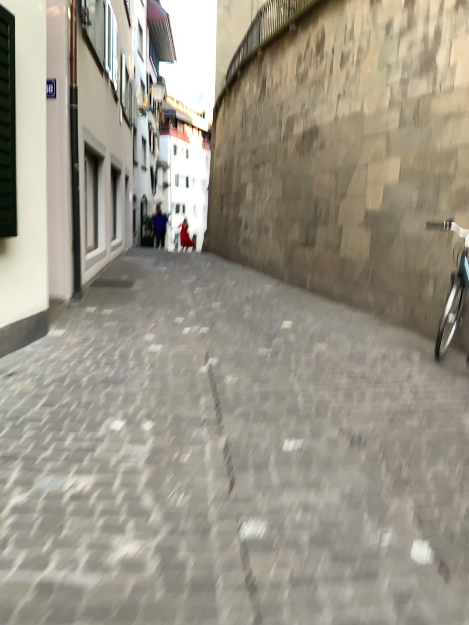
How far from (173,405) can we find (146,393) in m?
0.26

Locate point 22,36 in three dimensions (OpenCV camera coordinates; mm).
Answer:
(-1561, -1986, 3842)

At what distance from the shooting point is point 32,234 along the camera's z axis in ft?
13.8

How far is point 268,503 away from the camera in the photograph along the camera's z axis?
2.27 metres

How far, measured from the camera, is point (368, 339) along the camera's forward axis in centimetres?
480

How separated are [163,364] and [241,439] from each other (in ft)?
4.71

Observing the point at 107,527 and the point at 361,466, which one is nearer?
the point at 107,527

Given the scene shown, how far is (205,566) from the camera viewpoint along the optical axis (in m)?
1.84

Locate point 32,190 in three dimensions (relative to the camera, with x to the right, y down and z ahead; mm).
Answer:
(-1599, -913, 4125)

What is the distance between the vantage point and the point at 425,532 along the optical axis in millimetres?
2080

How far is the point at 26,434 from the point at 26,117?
2504 mm

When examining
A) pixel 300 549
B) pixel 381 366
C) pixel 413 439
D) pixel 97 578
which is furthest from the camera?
pixel 381 366

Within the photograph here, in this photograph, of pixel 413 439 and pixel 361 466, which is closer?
pixel 361 466

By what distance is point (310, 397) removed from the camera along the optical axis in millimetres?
3520

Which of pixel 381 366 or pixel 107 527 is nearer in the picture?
pixel 107 527

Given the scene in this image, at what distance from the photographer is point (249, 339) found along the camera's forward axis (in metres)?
4.89

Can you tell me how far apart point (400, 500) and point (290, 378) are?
5.47 ft

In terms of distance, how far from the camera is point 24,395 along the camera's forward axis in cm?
325

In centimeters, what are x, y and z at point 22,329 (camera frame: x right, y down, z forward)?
(-172, 19, 422)

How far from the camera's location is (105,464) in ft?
8.16

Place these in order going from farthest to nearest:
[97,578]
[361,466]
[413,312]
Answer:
[413,312] > [361,466] > [97,578]

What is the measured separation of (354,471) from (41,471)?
58.0 inches

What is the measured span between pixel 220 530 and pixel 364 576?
570 mm
